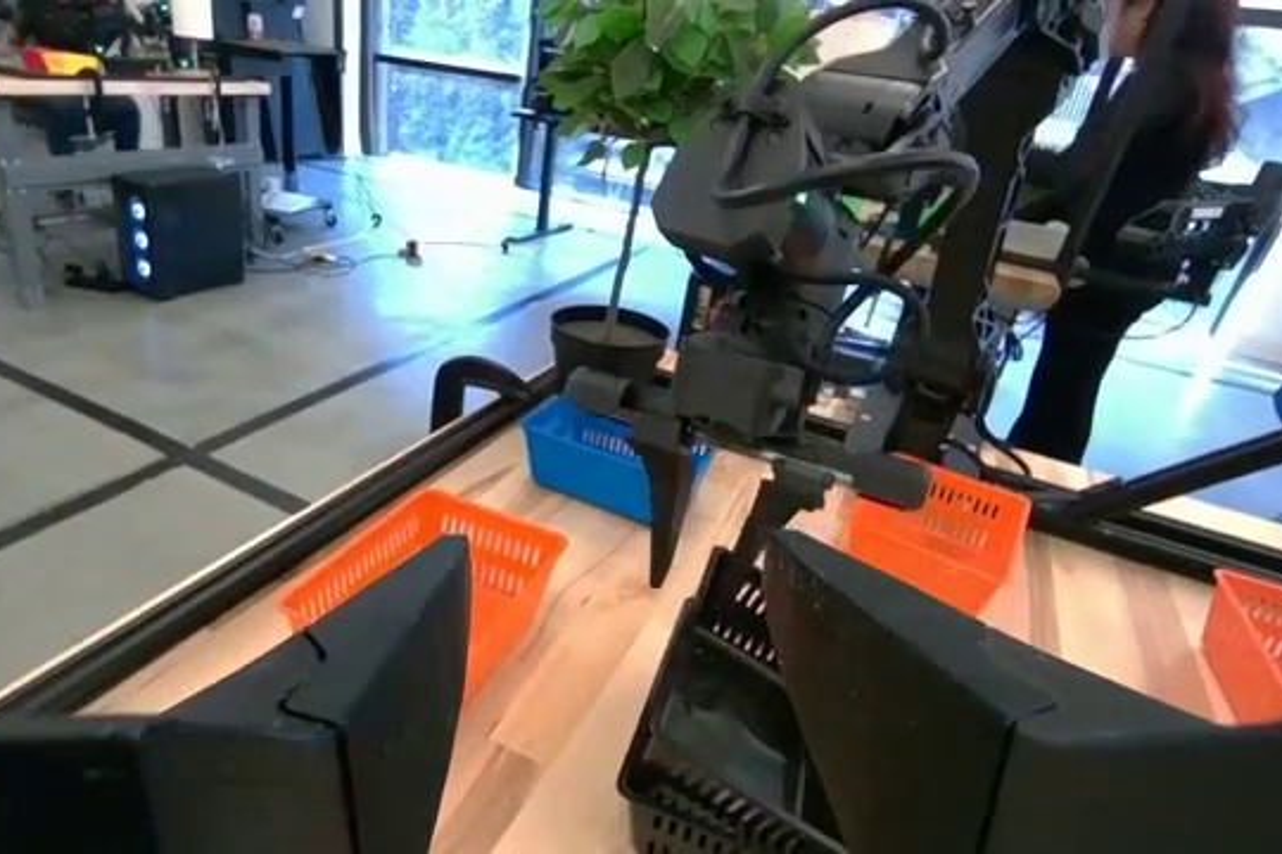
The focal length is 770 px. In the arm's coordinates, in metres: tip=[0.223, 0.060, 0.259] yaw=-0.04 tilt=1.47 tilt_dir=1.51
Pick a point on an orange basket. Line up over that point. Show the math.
Orange basket: at (516, 546)
Spot straight below the gripper: below the image
Error right in the image ≈ 0.002 m
Error up in the image ≈ 0.343 m
Image right, in the arm's axes = (cos(yaw), sin(yaw)) = (cos(-0.04), sin(-0.04)) = (0.999, -0.040)
Image up, in the arm's axes = (-sin(yaw), cos(yaw)) = (0.040, 0.999)
Move = error right · image right + error up · image up = 0.002 · (0.999, -0.040) + 0.343 · (0.040, 0.999) = (0.016, 0.343) m
Goal = tip + move = (0.223, 0.060) + (0.016, 0.343) = (0.239, 0.403) m
Length of the move = √(0.016² + 0.343²) = 0.343 m
Lined up already (within 0.02 m)? 0.343 ≥ 0.02, so no
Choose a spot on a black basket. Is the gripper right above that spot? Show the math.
Black basket: at (694, 817)
Spot straight below the gripper: below the image
Error right in the image ≈ 0.086 m
Error up in the image ≈ 0.136 m
Image right, in the arm's axes = (cos(yaw), sin(yaw)) = (cos(-0.04), sin(-0.04)) = (0.999, -0.040)
Image up, in the arm's axes = (-sin(yaw), cos(yaw)) = (0.040, 0.999)
Move = error right · image right + error up · image up = 0.086 · (0.999, -0.040) + 0.136 · (0.040, 0.999) = (0.091, 0.132) m
Goal = tip + move = (0.223, 0.060) + (0.091, 0.132) = (0.314, 0.192) m
Length of the move = √(0.091² + 0.132²) = 0.160 m
Lined up (within 0.02 m)? 0.160 ≥ 0.02, so no
